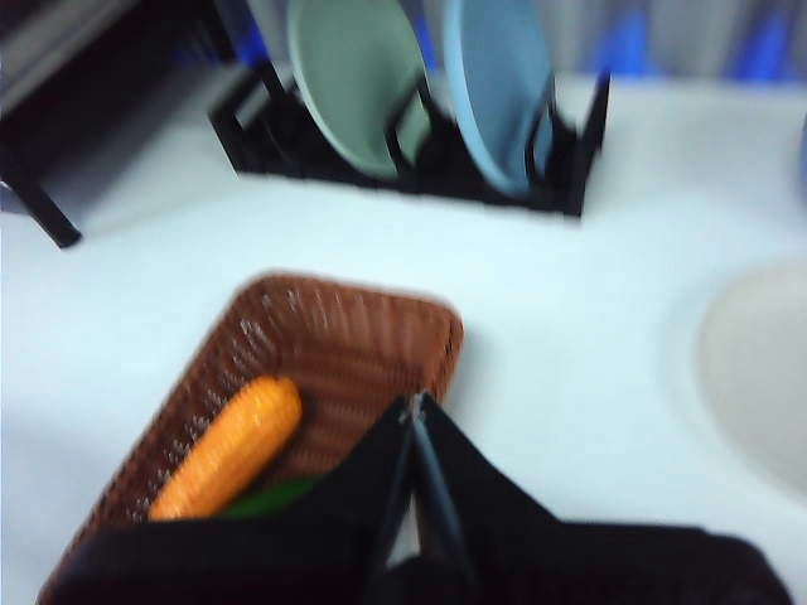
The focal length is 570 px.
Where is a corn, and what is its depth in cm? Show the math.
Location: (256, 422)
Edge pixels: (203, 435), (252, 479)
Apparent size = √((252 - 203)² + (479 - 435)²) = 66 px
Actual size ≈ 4.6 cm
Depth = focal length × actual size / apparent size = 570 × 4.6 / 66 = 39.7 cm
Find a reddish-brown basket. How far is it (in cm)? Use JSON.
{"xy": [357, 347], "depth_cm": 48.0}
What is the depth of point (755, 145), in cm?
58.5
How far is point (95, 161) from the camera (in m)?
0.762
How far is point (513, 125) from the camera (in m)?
0.546
